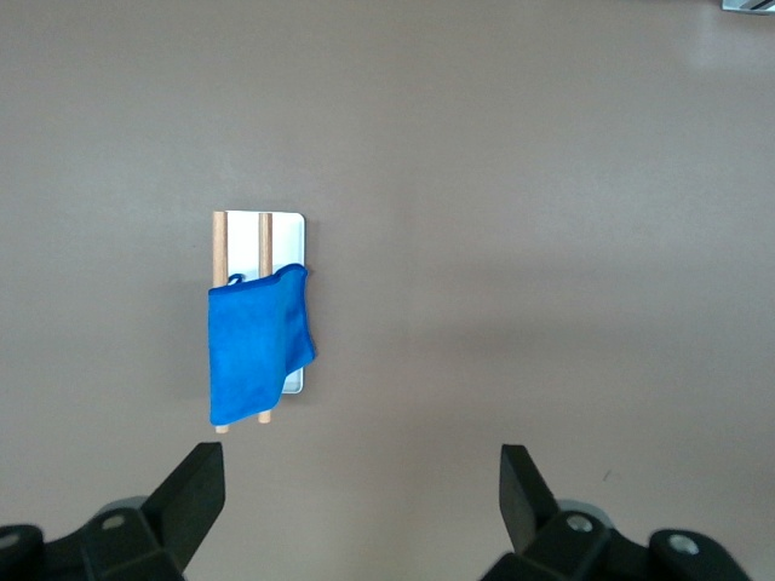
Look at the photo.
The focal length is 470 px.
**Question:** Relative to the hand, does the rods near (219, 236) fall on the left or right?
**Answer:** Left

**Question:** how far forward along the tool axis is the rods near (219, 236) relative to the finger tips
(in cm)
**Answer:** 32.9cm

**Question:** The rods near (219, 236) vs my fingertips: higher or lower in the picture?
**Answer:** Higher

